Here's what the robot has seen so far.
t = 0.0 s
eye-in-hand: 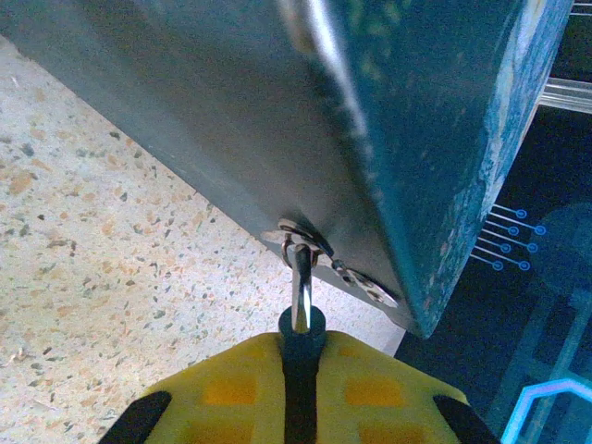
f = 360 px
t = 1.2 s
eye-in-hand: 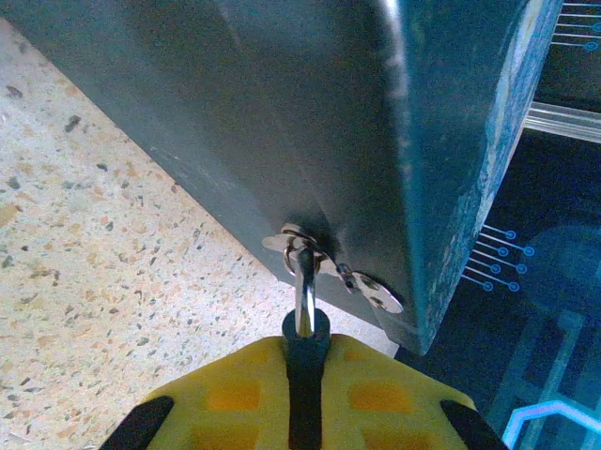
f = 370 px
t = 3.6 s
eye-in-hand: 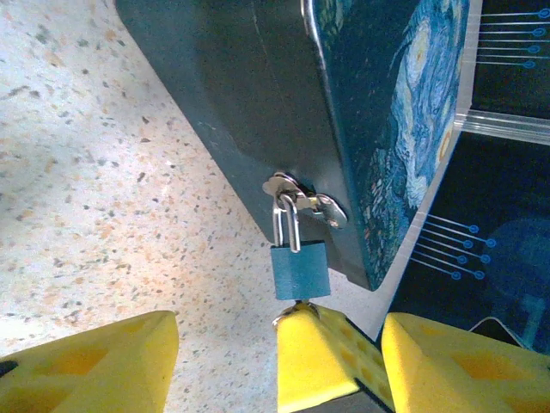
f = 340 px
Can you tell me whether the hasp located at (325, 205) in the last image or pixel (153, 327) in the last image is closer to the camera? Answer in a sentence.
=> Pixel (153, 327) in the last image sits closer.
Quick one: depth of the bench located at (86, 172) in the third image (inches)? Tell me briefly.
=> Around 4.5 in.
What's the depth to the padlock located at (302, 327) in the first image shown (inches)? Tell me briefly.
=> 3.1 in.
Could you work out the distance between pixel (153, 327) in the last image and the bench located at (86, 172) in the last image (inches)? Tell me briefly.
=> Straight line: 2.5 in.
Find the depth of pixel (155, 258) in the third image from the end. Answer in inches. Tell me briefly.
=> 4.5 in from the camera.
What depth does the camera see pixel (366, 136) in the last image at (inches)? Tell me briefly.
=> Around 4.2 in.
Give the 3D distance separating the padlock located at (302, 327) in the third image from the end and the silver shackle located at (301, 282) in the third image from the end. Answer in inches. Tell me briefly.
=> ~0.4 in
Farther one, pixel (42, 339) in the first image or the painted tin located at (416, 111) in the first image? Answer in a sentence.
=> Pixel (42, 339) in the first image is further.
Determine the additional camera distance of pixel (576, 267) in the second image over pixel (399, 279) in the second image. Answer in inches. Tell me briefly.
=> About 22.1 in further away.
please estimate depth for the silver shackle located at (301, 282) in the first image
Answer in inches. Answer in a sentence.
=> It's roughly 3.3 in from the lens.
